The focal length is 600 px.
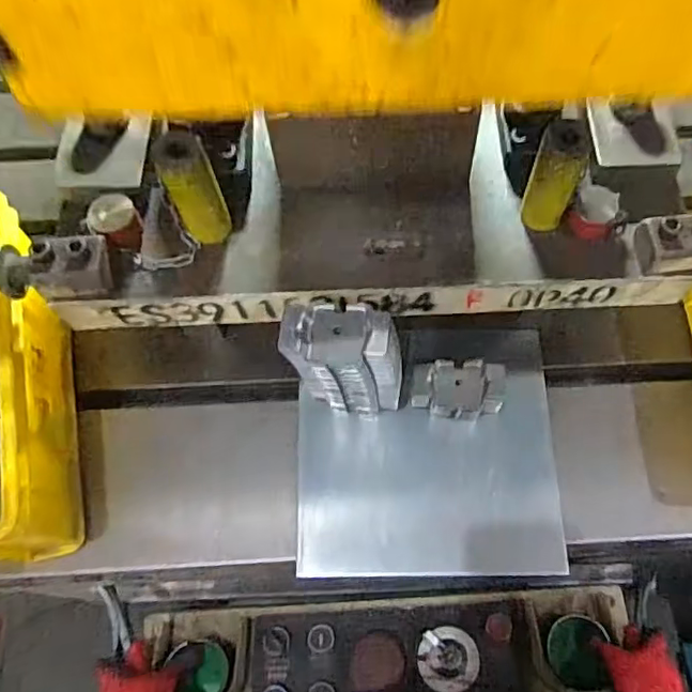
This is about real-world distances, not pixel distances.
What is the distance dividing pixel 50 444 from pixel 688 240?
621 mm

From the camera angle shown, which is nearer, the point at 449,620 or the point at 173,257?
the point at 173,257

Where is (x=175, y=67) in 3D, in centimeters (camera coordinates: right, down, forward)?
(-5.6, -9.3, 22.4)

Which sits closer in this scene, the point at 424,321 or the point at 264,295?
the point at 264,295

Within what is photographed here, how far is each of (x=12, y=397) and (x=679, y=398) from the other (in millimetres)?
638

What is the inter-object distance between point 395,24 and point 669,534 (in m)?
0.552

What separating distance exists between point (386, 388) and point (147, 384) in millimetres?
281

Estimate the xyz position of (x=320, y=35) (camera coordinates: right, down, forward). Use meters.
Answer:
(-0.007, -0.100, 0.212)

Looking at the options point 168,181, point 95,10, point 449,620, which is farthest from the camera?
point 449,620

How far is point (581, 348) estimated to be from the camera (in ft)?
2.153

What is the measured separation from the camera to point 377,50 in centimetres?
21.7

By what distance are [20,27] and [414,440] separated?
488mm

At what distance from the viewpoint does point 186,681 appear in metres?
0.604

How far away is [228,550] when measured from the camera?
1.975 ft

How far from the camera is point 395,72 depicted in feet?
0.739

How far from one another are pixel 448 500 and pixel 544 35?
46.4 cm

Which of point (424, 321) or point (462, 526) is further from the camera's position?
point (424, 321)

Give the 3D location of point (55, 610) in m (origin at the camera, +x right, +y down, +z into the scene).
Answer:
(-0.777, 0.719, 1.617)

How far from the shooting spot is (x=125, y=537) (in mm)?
604

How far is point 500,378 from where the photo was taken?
586mm

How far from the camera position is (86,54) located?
220mm

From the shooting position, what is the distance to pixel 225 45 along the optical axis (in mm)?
217

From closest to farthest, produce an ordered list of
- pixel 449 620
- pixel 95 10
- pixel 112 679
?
pixel 95 10
pixel 112 679
pixel 449 620
